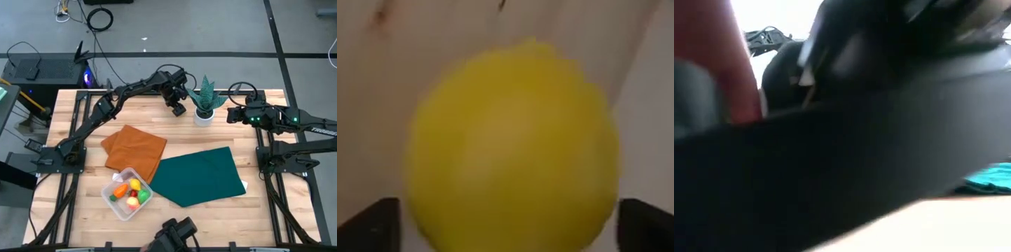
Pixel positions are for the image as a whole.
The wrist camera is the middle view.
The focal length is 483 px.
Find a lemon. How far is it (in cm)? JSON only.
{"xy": [512, 166], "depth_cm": 9.4}
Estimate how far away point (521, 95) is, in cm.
9.8
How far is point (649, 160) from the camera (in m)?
0.137
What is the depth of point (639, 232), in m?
0.095
